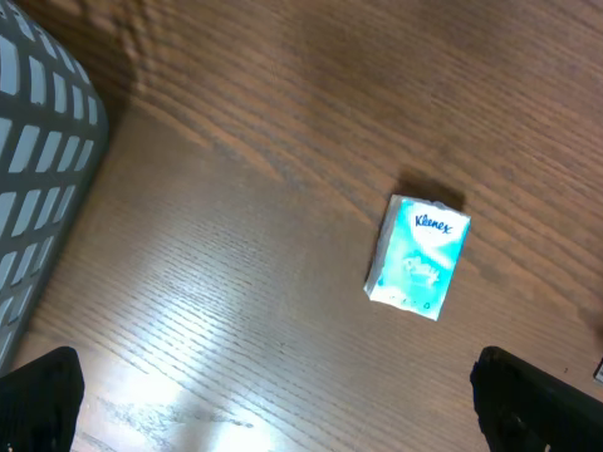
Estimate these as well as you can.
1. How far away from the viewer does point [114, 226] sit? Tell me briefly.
The depth is 30.1 cm.
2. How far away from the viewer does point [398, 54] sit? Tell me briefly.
The depth is 29.6 cm.
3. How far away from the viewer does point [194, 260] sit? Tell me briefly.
The depth is 30.6 cm.
